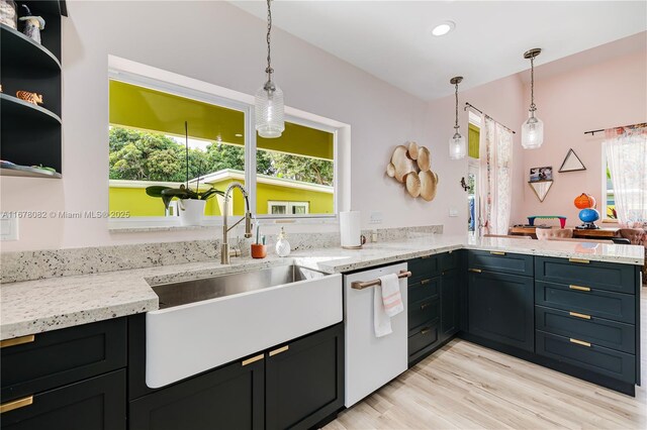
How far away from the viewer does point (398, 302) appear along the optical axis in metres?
1.77

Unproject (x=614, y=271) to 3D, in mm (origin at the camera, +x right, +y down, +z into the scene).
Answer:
(1812, 350, 1778)

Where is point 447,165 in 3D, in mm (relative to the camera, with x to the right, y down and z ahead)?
(1598, -646, 3682)

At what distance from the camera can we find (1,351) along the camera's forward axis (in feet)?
2.41

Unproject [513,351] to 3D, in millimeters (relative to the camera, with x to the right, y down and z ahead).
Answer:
(1490, 1077, 2242)

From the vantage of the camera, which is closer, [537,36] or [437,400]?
[437,400]

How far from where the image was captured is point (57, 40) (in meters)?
1.28

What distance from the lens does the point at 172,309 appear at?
992 millimetres

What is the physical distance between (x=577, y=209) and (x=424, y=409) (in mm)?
5487

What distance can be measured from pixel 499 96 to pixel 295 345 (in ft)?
17.9

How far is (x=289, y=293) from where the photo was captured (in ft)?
4.29

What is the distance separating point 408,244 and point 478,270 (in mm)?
594

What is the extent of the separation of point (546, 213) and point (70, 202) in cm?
697

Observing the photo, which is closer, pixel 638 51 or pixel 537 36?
pixel 537 36

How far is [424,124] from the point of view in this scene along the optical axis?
335 cm

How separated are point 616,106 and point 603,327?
4.99 meters

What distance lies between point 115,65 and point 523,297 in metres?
3.01

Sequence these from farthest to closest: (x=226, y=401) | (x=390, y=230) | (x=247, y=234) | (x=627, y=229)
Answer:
(x=627, y=229) > (x=390, y=230) > (x=247, y=234) > (x=226, y=401)

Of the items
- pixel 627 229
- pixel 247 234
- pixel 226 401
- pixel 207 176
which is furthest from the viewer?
pixel 627 229

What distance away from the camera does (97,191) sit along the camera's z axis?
4.60 ft

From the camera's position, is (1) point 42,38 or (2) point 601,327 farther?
(2) point 601,327

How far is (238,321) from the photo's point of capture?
1139 millimetres

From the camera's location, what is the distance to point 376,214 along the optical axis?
2.77 m
